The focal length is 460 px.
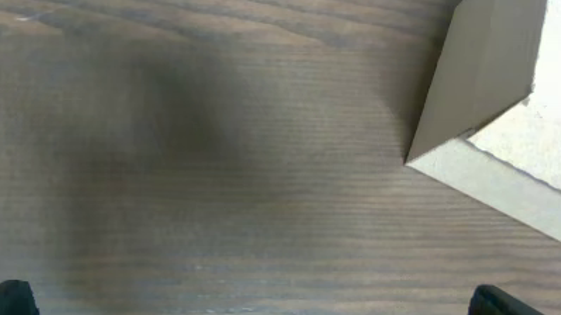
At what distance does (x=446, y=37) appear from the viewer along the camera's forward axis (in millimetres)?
329

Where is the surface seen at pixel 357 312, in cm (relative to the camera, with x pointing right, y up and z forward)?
(4.1, -8.5, 25.5)

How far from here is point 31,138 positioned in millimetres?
236

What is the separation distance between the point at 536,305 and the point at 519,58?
15.7 cm

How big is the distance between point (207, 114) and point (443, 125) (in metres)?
0.13

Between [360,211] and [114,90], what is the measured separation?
0.16 metres

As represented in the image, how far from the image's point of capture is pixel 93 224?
0.761 ft

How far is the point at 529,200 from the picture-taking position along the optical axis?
0.879ft

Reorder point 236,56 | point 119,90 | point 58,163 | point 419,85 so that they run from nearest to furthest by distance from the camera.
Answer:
point 58,163
point 119,90
point 236,56
point 419,85

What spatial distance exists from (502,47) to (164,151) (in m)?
0.18

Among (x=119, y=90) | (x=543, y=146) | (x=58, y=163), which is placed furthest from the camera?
(x=119, y=90)

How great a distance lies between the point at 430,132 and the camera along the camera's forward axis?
0.27 metres

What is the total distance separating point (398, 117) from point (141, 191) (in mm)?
166

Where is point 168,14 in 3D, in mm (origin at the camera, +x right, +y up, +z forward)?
(-70, 89, 279)

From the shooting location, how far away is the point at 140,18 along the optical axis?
0.27 meters

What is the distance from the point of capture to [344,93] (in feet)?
0.97

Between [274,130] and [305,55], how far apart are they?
0.06m

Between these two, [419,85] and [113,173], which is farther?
[419,85]

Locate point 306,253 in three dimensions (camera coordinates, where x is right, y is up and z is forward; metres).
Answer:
(0.014, -0.053, 0.257)

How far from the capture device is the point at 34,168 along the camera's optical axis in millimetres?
233

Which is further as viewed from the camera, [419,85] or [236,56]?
[419,85]

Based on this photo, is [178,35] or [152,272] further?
[178,35]

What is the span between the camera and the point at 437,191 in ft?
0.95
